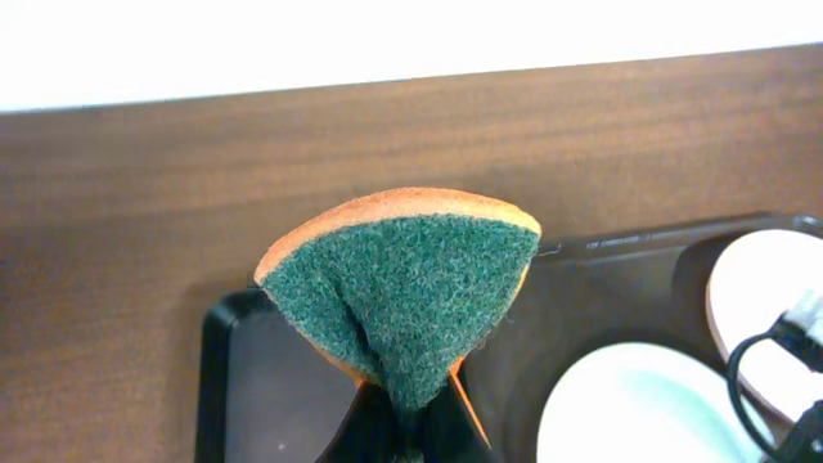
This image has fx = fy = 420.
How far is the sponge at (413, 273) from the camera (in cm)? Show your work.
Actual size ≈ 3.9 cm
Edge pixels: (337, 209), (486, 335)
Size in pixels = √((486 - 337)² + (335 - 209)²) = 195 px
Distance = focal length × actual size / size in pixels = 420 × 3.9 / 195 = 8.4 cm
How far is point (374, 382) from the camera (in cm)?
8.0
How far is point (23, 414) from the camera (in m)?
0.307
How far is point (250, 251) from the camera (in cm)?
38.2
